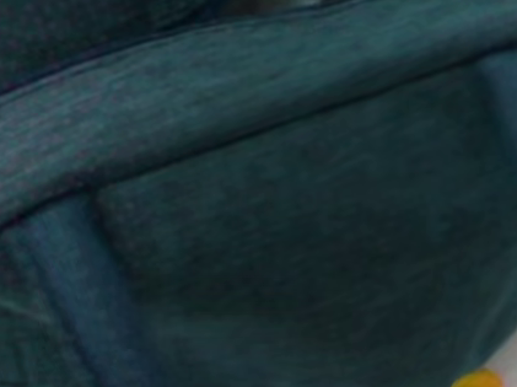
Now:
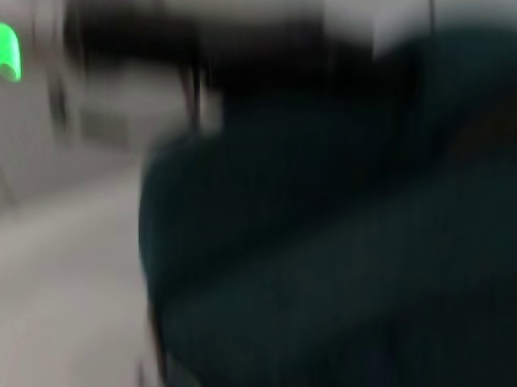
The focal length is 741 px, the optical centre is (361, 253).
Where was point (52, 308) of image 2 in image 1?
out of view
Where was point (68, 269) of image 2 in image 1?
out of view
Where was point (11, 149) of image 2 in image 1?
out of view
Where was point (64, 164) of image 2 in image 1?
out of view
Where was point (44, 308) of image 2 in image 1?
out of view
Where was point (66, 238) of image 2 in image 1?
out of view
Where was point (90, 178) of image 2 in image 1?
out of view
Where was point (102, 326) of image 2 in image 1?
out of view
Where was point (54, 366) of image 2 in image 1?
out of view
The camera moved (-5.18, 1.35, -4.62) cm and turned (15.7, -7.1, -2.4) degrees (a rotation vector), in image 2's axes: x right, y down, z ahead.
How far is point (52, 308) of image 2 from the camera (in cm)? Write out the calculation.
In image 1: out of view, so can't triangulate
Estimated depth ≈ 56.5 cm
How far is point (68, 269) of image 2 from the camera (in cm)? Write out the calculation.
In image 1: out of view, so can't triangulate
Estimated depth ≈ 61.4 cm
